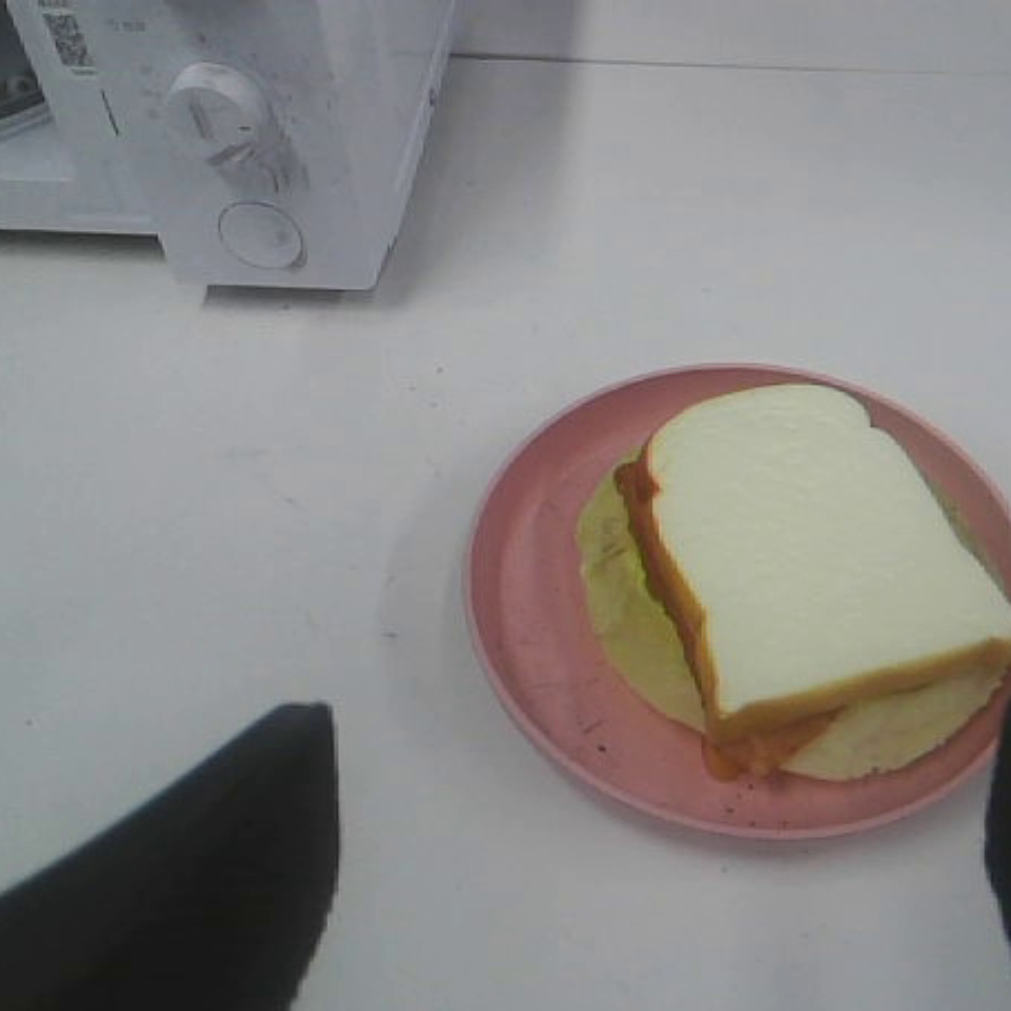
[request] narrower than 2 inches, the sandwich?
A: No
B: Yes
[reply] A
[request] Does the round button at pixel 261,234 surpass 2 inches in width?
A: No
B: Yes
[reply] A
